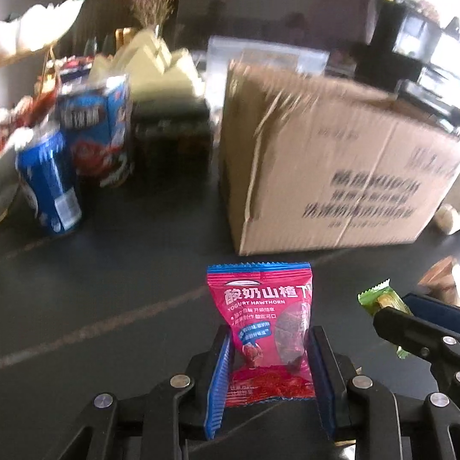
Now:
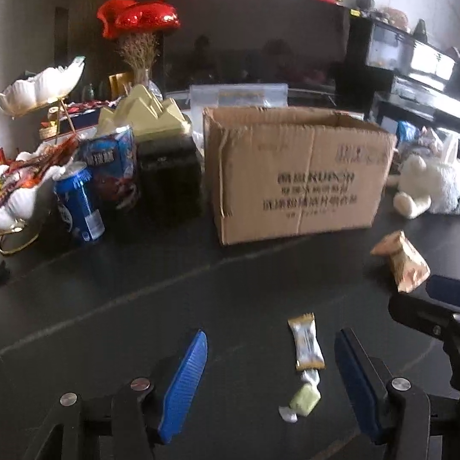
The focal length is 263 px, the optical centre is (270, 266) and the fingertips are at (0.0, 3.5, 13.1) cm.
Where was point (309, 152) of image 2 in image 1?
[381, 150]
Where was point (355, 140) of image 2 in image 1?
[433, 144]
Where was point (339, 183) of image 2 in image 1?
[402, 193]
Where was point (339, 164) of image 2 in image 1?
[409, 170]
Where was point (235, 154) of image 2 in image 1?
[282, 135]
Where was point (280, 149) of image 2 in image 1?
[346, 140]
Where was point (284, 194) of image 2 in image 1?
[336, 199]
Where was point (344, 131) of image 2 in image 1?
[425, 131]
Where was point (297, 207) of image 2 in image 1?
[345, 216]
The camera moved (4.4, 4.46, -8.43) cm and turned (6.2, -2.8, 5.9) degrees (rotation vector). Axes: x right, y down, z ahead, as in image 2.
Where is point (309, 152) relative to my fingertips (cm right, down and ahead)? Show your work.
Same point in image 1: (381, 150)
Lens distortion: too large to triangulate
Estimated depth ~ 26.9 cm
Right of the camera ~ 4.3 cm
Down from the camera ~ -12.6 cm
Offset = (right, down, depth) - fingertips = (4.3, -12.6, 26.9) - (0.0, 3.5, 13.1) = (4.3, -16.1, 13.8) cm
Would the fingertips close on that exact spot? no
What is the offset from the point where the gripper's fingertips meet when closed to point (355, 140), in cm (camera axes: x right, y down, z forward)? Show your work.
Same point in image 1: (433, 144)
Lens distortion: too large to triangulate
Estimated depth ~ 27.2 cm
Right of the camera ~ 10.0 cm
Down from the camera ~ -14.9 cm
Offset = (right, down, depth) - fingertips = (10.0, -14.9, 27.2) - (0.0, 3.5, 13.1) = (10.0, -18.4, 14.1) cm
Would the fingertips close on that exact spot? no
